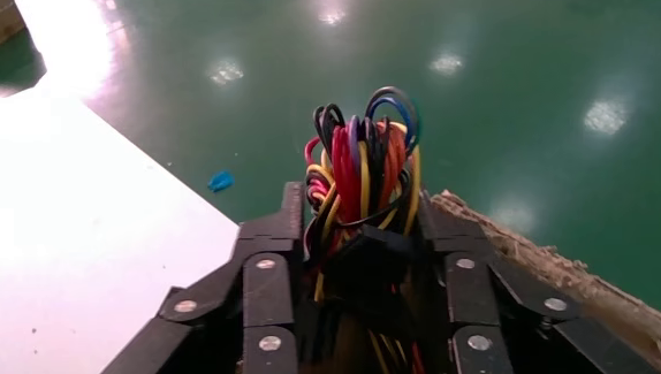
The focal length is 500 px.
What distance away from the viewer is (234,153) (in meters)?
1.735

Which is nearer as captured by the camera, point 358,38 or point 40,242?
point 40,242

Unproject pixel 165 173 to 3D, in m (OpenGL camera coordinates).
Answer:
(-0.209, 0.017, -0.630)

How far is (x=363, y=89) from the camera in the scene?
199.1 cm

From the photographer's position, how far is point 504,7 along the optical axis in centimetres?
248.3

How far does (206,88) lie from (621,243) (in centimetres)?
155.9

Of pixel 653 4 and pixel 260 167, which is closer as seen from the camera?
pixel 260 167

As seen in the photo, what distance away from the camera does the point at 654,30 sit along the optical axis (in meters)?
2.283

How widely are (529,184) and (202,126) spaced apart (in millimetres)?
1155

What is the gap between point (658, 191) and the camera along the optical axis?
5.129 ft

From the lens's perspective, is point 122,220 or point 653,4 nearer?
point 122,220

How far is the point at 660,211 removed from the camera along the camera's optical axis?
150.5 centimetres

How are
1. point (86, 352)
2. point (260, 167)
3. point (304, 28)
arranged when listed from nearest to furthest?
point (86, 352), point (260, 167), point (304, 28)

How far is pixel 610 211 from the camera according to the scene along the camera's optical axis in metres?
1.510

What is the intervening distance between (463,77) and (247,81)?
879 mm

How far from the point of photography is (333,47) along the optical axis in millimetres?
2230

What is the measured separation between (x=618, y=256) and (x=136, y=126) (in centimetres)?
164.9

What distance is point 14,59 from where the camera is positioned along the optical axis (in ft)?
7.342

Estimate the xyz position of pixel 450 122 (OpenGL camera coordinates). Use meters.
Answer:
(0.436, 0.233, -1.839)

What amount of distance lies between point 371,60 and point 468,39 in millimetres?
468

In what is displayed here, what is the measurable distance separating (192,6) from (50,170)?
2190mm

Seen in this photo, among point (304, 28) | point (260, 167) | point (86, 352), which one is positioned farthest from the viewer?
point (304, 28)

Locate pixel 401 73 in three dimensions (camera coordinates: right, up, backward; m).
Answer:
(0.288, 0.465, -2.066)
